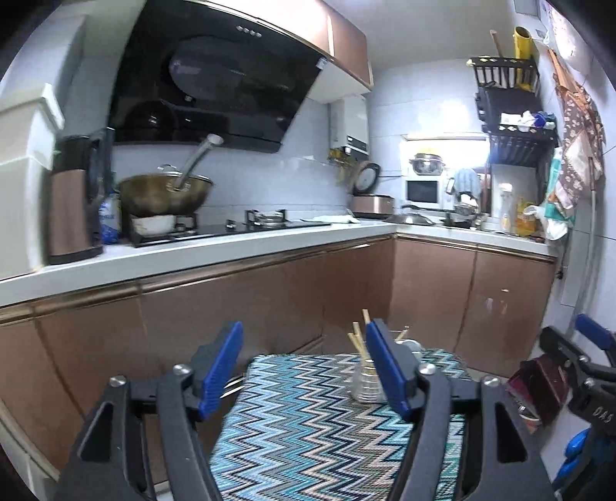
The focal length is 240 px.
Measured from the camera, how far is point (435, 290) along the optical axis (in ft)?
3.590

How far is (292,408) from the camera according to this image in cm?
44.6

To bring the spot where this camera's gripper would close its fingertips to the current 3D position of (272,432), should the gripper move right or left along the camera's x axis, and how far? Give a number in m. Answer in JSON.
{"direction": "left", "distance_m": 0.065}

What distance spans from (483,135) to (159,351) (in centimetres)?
206.4

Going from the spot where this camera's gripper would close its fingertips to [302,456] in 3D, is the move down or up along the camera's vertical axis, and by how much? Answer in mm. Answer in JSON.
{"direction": "down", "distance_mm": 322}

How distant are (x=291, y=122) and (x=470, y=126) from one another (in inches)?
51.51

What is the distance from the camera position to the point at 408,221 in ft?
3.968

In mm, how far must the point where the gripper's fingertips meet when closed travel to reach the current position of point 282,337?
613

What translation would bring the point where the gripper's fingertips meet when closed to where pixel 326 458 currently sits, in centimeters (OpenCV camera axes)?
(3.9, 32.3, 18.4)

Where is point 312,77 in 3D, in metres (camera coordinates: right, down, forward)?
(0.034, -0.884, 0.902)

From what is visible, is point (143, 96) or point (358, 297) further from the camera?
point (358, 297)

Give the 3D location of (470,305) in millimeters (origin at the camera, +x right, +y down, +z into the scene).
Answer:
(831, 228, 962)

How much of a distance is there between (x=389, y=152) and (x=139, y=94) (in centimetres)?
173.7

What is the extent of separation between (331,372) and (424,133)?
5.796 feet

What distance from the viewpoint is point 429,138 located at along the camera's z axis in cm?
146.9

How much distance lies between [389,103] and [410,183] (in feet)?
2.423

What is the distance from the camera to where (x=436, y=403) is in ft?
0.203

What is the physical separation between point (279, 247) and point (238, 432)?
0.463 meters

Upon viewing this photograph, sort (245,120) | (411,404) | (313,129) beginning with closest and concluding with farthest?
(411,404)
(245,120)
(313,129)

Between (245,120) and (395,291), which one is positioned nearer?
(245,120)

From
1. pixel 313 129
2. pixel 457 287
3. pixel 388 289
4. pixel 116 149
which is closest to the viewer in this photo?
pixel 116 149

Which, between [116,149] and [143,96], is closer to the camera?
[143,96]

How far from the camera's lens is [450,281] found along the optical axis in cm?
103.0

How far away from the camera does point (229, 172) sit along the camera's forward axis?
107.9 cm

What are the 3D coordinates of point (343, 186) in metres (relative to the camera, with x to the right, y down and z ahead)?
(0.299, -0.566, 1.753)

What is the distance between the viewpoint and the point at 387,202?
5.127 ft

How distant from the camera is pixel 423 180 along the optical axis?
1514 millimetres
